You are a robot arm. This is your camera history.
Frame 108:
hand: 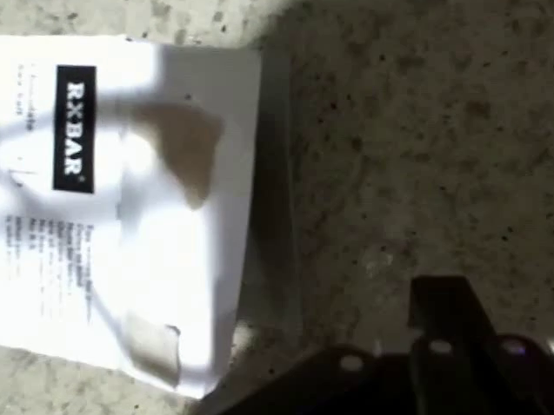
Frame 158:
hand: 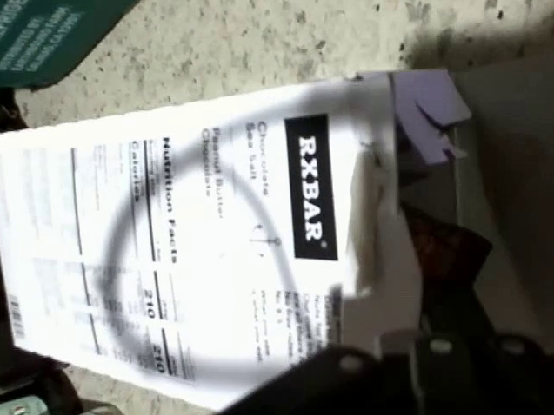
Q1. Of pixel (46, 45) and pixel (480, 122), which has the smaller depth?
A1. Pixel (480, 122).

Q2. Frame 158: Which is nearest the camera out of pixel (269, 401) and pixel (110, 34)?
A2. Should be pixel (269, 401).

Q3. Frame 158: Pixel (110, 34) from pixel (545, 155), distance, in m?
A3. It's about 0.259 m.

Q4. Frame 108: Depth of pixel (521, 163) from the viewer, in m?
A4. Maybe 0.234 m.

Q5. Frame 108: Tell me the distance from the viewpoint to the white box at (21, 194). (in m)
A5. Depth: 0.253 m.

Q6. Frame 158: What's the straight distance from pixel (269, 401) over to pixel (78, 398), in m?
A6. My estimate is 0.398 m.

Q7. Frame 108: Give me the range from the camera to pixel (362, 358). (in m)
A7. It's roughly 0.120 m from the lens.

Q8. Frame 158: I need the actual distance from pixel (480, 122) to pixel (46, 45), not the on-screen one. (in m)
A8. Approximately 0.245 m.

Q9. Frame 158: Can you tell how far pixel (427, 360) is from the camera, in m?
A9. Approximately 0.118 m.

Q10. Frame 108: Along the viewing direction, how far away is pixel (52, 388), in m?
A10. That's 0.336 m.

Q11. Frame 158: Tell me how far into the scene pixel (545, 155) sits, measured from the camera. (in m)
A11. That's 0.207 m.

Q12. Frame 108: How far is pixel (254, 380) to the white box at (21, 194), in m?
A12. roughly 0.126 m

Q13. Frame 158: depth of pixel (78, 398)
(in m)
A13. 0.464 m.

